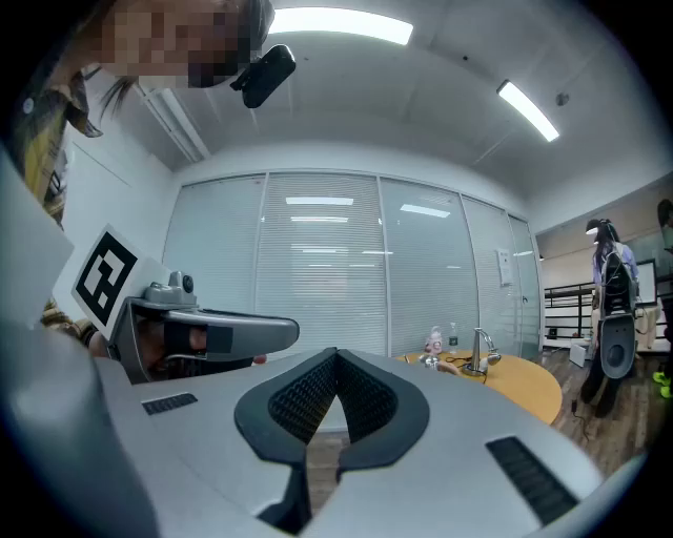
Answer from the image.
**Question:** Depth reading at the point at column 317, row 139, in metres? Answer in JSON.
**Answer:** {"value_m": 1.45}

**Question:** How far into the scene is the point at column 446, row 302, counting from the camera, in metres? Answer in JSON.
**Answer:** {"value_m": 1.30}

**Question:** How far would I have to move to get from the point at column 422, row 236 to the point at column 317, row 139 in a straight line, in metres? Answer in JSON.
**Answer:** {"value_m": 1.53}

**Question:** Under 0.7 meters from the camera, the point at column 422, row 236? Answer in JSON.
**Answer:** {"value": false}

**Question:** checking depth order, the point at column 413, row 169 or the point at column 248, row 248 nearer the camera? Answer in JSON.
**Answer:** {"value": "point at column 248, row 248"}

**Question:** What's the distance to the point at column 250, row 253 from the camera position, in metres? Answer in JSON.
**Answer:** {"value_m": 1.17}

